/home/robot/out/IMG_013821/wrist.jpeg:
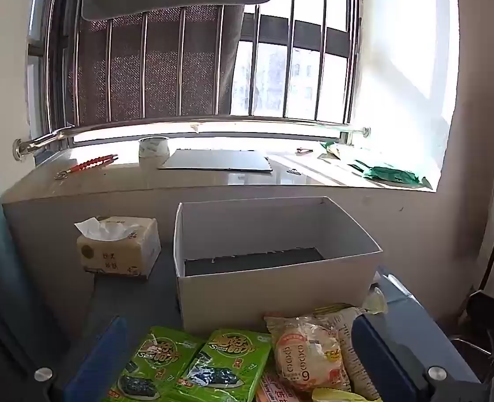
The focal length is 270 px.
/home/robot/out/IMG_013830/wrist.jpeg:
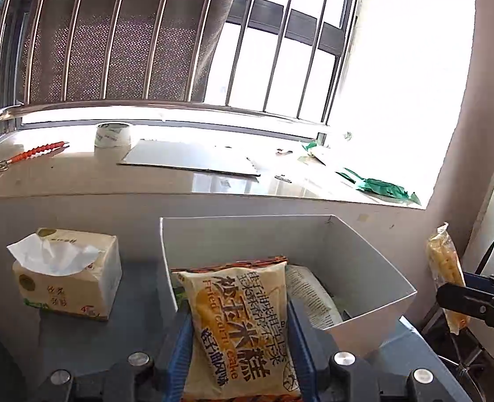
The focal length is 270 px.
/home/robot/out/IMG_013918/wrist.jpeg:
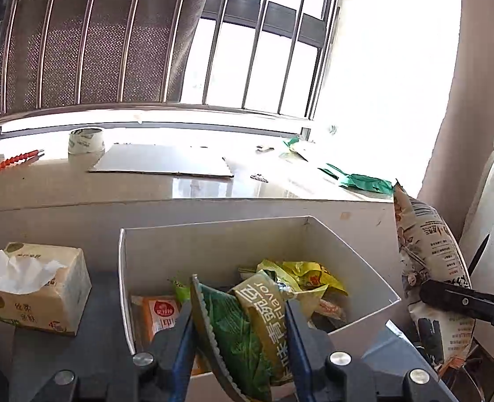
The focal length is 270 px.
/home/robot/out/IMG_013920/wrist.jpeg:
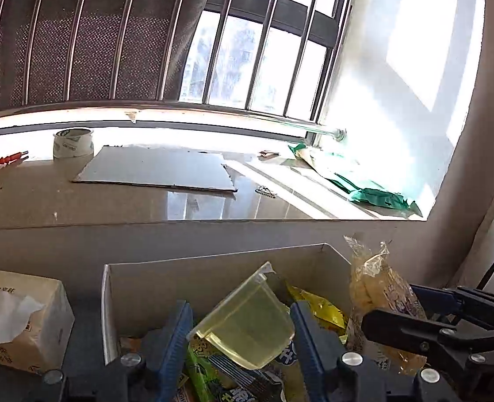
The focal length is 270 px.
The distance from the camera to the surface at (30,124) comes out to 621 mm.
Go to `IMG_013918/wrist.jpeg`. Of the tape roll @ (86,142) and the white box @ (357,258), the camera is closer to the white box.
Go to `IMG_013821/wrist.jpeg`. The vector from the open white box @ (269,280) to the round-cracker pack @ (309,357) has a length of 103 mm.
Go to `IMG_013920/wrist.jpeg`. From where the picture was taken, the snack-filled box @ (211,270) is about 290 mm away.
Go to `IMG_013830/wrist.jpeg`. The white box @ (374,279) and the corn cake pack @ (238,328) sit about 320 mm from each other.
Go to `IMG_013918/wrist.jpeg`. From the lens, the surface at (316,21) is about 843 mm away.
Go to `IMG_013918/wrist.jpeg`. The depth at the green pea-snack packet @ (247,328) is 104 mm.
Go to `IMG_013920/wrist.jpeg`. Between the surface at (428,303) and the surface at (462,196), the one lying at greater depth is the surface at (462,196).
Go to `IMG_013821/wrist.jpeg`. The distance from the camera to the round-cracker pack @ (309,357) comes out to 243 mm.
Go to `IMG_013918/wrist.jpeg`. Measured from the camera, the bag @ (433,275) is 167 mm away.
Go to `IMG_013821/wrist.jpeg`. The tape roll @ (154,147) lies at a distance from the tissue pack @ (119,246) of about 412 mm.
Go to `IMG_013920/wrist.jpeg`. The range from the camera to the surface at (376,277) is 139 mm.
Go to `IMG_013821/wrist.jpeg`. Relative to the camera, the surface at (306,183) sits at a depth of 608 mm.
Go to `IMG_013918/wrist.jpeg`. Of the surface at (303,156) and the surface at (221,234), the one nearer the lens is the surface at (221,234).
